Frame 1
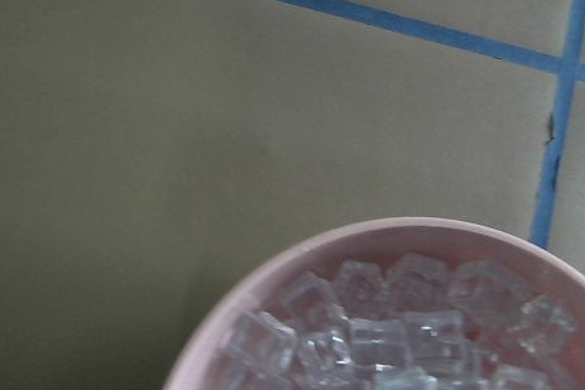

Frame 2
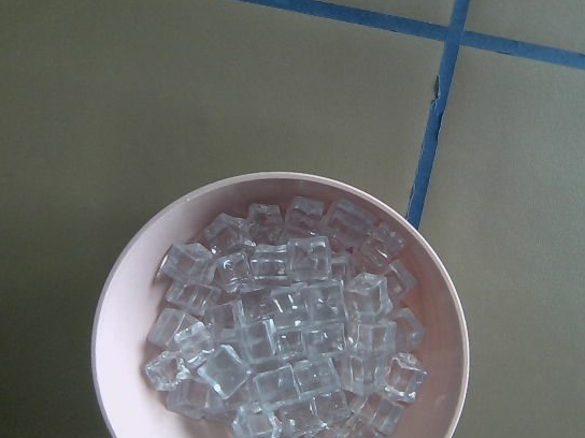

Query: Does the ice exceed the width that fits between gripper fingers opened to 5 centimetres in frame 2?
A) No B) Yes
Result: A
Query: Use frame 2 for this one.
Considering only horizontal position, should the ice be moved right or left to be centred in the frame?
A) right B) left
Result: B
